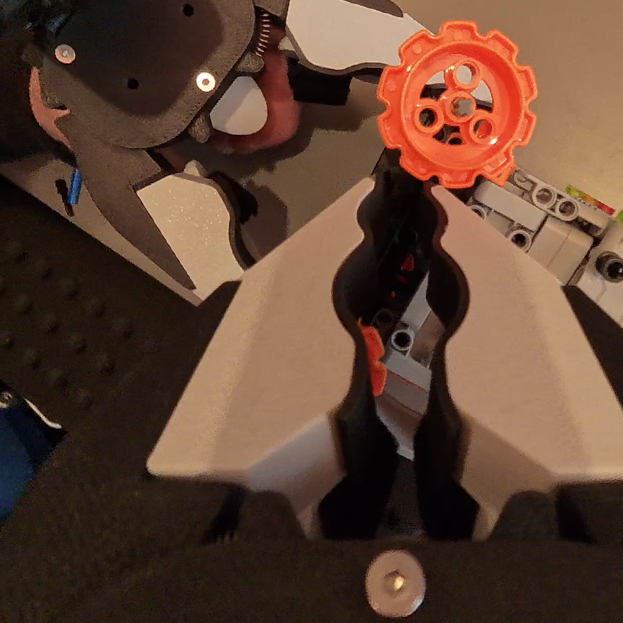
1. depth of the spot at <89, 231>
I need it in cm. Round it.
34
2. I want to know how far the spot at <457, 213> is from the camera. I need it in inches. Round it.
4
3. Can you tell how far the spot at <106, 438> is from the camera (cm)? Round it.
8
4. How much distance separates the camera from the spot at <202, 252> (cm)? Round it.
19
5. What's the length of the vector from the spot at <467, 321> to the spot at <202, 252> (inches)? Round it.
5
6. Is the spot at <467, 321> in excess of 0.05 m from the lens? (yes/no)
Yes.
